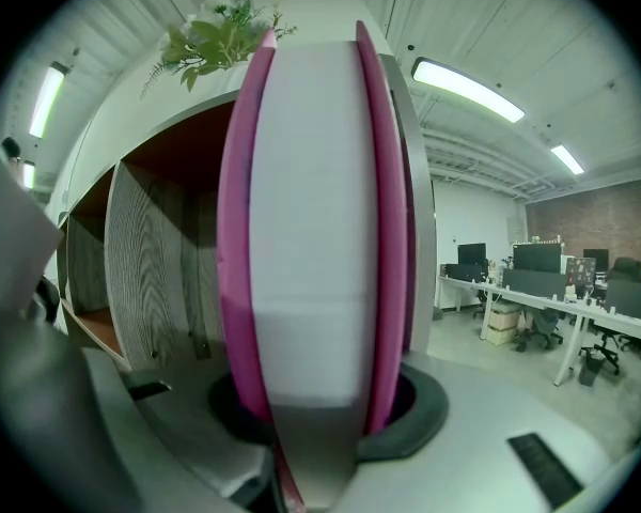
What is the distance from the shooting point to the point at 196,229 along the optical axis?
207mm

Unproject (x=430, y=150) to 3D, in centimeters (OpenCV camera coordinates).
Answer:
(170.1, -168.1, 196.3)

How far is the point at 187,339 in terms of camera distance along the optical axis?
6.96 inches

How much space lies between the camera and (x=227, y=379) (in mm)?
52

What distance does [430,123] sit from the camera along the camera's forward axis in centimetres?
146.2

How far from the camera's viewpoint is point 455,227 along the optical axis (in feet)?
8.103

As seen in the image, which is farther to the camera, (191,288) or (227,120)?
(191,288)

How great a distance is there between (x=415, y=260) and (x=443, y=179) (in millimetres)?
3483

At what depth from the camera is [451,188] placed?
2.481 m

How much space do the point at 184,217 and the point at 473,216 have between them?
402.3 cm

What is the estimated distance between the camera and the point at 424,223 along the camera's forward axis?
0.182 metres

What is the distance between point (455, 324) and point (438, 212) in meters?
1.987

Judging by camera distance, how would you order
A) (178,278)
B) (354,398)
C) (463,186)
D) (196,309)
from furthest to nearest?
(463,186) → (196,309) → (178,278) → (354,398)

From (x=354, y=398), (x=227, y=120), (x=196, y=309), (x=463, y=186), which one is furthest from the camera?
(x=463, y=186)

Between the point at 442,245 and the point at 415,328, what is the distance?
312.0cm

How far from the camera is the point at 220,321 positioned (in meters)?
0.214

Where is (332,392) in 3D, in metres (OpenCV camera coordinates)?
(0.004, 0.054, 0.053)

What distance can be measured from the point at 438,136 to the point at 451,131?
0.267 meters

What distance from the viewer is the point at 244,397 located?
0.045m

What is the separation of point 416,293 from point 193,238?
0.316 m

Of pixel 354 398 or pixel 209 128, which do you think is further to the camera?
pixel 209 128

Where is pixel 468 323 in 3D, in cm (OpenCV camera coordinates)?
(245.4, 111.2, 197.9)

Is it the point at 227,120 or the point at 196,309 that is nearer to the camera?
the point at 227,120
